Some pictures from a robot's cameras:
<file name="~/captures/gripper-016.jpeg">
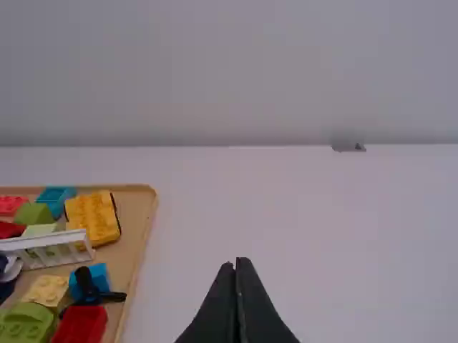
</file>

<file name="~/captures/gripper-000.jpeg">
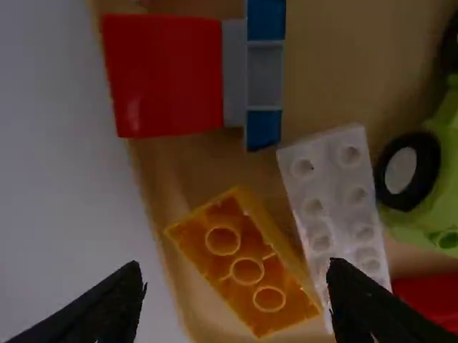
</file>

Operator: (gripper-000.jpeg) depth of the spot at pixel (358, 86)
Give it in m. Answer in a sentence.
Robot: It's 0.102 m away.
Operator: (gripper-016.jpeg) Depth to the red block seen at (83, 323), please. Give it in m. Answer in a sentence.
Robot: It's about 0.237 m away.
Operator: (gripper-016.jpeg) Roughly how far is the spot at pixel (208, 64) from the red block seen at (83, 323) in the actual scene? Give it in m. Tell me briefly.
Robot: roughly 0.432 m
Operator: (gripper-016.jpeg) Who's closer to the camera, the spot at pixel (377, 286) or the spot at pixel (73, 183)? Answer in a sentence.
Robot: The spot at pixel (377, 286) sits closer.
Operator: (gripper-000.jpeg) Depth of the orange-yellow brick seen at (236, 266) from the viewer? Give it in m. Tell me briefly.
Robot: Roughly 0.112 m.
